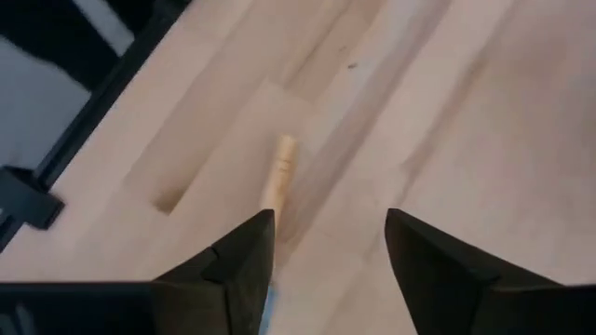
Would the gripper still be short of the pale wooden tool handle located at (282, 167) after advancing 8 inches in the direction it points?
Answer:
nope
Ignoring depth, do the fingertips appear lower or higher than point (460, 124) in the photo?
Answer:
lower
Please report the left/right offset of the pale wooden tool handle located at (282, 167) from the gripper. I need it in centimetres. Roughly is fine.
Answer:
left 2
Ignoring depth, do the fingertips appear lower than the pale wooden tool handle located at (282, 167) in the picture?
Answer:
yep
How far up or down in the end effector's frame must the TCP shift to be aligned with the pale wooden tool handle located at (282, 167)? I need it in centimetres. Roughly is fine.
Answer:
down 2
